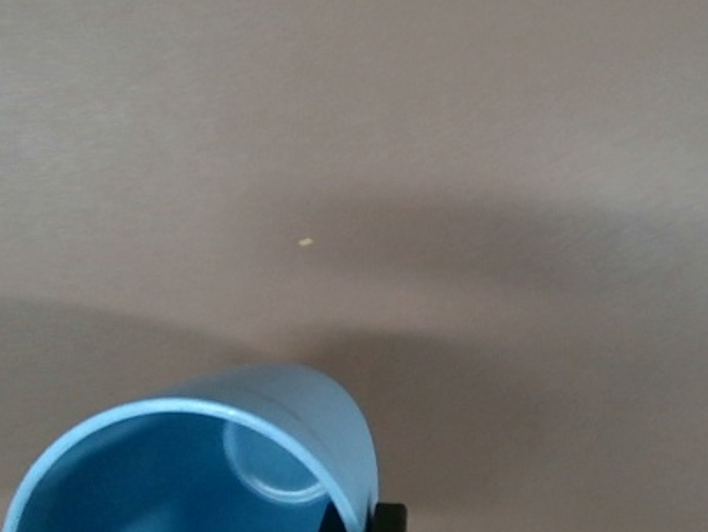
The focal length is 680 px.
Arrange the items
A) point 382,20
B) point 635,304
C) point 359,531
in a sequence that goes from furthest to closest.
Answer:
1. point 635,304
2. point 382,20
3. point 359,531

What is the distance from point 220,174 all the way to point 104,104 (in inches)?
1.90

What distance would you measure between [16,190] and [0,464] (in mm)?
109

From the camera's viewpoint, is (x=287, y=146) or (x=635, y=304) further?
(x=635, y=304)

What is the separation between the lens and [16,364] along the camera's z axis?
0.272 metres

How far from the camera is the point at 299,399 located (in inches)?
6.90

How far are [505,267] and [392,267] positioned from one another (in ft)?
0.157

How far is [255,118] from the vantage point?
10.60 inches

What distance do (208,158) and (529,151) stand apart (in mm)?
129

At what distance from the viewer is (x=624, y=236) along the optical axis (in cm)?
28.8

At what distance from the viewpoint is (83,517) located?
0.168 meters

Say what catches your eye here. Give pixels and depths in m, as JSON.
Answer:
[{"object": "cup", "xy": [192, 499], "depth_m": 0.209}]

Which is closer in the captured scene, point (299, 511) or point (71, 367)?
point (299, 511)

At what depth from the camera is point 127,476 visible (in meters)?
0.184

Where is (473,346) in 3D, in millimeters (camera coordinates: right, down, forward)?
(51, 35, 288)

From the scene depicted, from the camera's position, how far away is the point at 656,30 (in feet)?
0.914

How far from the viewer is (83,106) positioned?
26.4 centimetres

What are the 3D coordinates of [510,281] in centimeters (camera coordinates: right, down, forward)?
(6.7, 0.7, 28.6)
